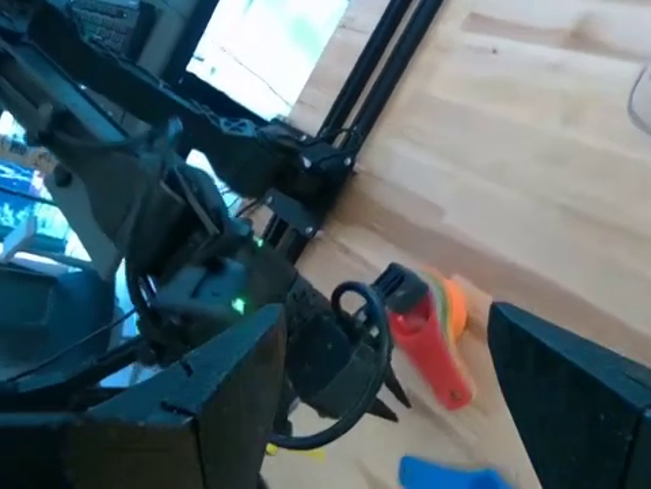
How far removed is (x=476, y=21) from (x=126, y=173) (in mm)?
464

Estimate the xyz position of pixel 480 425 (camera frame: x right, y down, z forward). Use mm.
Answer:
(151, 176, 417)

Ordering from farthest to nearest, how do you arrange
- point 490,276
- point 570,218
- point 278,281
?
1. point 490,276
2. point 570,218
3. point 278,281

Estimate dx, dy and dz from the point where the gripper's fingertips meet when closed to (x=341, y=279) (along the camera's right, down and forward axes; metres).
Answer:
(0.005, 0.027, 0.469)

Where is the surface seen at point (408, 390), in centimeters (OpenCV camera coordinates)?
(9.2, 16.0, 47.6)

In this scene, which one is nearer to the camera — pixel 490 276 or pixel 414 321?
pixel 414 321

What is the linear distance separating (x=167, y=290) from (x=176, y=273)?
2.1 cm

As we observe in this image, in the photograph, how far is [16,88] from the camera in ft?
1.047

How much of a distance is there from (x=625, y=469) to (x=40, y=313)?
2.337 m

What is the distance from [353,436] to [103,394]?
1.008 ft

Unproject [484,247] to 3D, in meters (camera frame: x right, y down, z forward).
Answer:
(0.170, 0.004, 0.460)

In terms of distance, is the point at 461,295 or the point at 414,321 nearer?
the point at 414,321

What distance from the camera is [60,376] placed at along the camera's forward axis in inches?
20.17

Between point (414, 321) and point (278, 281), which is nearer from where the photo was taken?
point (278, 281)

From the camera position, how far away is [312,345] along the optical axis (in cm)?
30.3

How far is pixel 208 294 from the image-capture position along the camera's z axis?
25.7 cm

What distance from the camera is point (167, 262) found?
0.308m

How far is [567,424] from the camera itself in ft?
0.235

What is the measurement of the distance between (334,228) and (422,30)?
29.5 cm

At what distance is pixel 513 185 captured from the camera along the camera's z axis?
17.97 inches

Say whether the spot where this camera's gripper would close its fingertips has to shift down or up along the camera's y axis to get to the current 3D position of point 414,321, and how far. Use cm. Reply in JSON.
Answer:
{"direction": "down", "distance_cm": 5.5}

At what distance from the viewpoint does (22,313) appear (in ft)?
6.399

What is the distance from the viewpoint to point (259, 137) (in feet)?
1.704

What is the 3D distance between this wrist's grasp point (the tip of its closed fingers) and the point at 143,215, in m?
0.241

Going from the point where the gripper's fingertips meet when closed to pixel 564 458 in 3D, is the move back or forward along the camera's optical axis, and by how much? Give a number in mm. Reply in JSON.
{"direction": "back", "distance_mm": 35}

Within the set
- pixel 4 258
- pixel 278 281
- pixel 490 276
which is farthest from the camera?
pixel 4 258

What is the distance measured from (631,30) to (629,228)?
20.5cm
